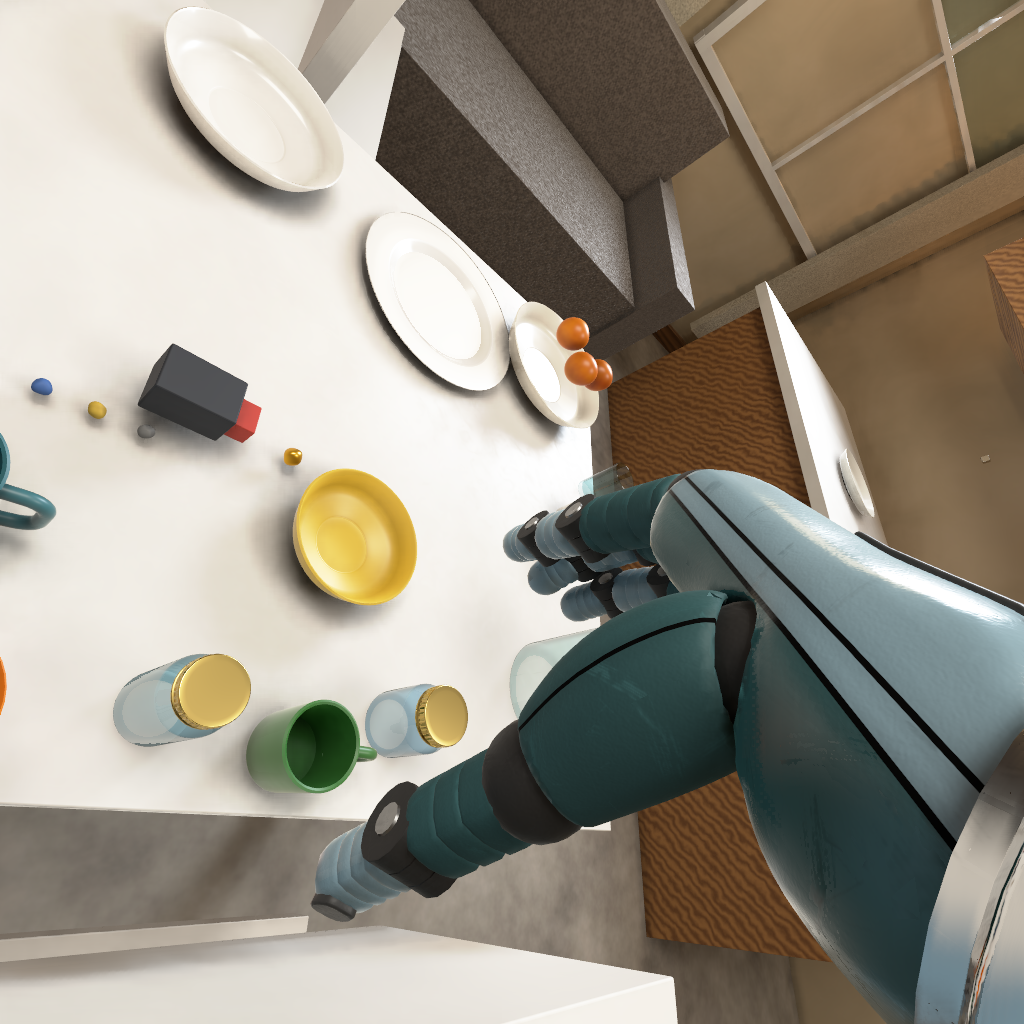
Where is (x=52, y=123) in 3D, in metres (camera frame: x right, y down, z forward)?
(-0.449, -0.379, 0.574)

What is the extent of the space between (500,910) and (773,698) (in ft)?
6.10

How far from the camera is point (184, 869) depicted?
1.09m

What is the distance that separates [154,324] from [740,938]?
223.2 centimetres

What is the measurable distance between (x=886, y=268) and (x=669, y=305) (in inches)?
87.25

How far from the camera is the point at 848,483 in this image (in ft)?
8.09

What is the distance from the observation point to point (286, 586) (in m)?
0.61

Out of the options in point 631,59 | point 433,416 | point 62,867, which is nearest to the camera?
point 433,416

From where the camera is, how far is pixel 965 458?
302.1 centimetres

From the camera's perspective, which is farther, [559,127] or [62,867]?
[559,127]

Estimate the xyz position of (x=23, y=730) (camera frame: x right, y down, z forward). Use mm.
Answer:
(-349, 156, 421)

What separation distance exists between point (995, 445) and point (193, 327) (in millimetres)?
3618

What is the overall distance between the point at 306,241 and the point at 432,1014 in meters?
0.82

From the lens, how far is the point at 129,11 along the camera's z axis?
684 mm

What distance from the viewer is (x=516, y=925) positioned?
1.62 metres

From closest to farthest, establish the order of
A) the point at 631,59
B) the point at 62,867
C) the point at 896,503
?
the point at 62,867 → the point at 631,59 → the point at 896,503

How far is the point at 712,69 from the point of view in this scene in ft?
8.68

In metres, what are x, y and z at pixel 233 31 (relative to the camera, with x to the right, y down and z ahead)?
(-0.353, -0.609, 0.746)

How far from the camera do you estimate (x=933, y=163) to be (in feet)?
10.11

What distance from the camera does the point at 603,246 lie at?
2.37 m

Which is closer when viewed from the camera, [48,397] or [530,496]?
[48,397]

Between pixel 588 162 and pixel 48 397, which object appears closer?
pixel 48 397

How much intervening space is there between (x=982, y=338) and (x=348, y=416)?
376.5 centimetres
